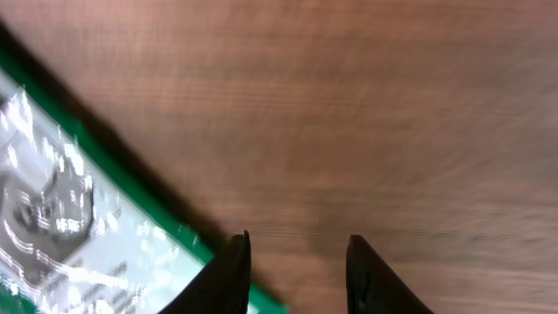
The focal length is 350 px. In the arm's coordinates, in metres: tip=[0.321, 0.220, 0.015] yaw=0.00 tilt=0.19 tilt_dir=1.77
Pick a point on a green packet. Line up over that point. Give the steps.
Green packet: pixel (75, 248)
Where the gripper would land: (301, 203)
Offset right in the image ≈ -0.085 m
Offset up in the image ≈ -0.021 m
Image right, in the arm's axes = (cos(yaw), sin(yaw)) = (cos(0.00), sin(0.00)) = (1.000, 0.000)
Image up, in the arm's axes = (-sin(yaw), cos(yaw)) = (0.000, 1.000)
Move = offset right × image right + offset up × image up = -0.085 × (1.000, 0.000) + (-0.021) × (0.000, 1.000) = (-0.085, -0.021) m
Target = tip + move = (0.321, 0.220) + (-0.085, -0.021) = (0.236, 0.199) m
Distance to move = √((-0.085)² + (-0.021)²) = 0.088 m
Lined up already (within 0.02 m)? 0.088 ≥ 0.02, so no
